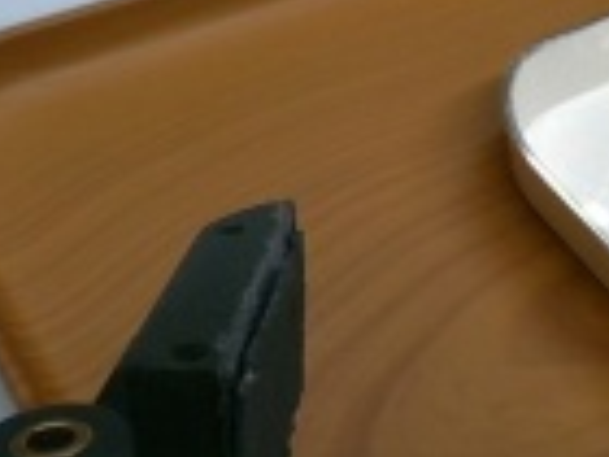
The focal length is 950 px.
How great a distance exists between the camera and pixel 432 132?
22.8 centimetres

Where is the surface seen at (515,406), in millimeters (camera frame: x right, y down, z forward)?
(43, 36, 187)

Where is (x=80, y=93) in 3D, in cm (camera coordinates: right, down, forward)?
(-5.0, -3.1, 22.4)

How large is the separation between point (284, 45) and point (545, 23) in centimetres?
7.5

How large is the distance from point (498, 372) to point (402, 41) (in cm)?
9.8

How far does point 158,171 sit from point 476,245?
0.07 metres

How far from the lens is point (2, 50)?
0.22 metres

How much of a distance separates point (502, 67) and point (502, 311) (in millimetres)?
76

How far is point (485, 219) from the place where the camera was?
0.21 metres

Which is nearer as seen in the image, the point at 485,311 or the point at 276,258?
the point at 276,258

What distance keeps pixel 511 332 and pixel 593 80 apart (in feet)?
0.26

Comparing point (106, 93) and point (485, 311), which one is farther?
point (106, 93)

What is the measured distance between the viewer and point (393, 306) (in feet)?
0.65

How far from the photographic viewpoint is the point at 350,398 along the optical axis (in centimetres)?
18.4

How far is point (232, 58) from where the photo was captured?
0.24 meters

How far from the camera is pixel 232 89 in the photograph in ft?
0.76

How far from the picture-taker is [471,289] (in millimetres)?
202

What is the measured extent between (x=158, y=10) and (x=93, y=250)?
67 millimetres

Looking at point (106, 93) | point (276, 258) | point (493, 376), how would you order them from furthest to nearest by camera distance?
1. point (106, 93)
2. point (493, 376)
3. point (276, 258)

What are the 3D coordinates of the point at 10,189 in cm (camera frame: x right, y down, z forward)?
(-6.0, -0.8, 20.5)

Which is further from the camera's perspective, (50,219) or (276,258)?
(50,219)

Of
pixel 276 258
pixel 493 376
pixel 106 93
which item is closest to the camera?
pixel 276 258

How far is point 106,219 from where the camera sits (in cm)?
20.4
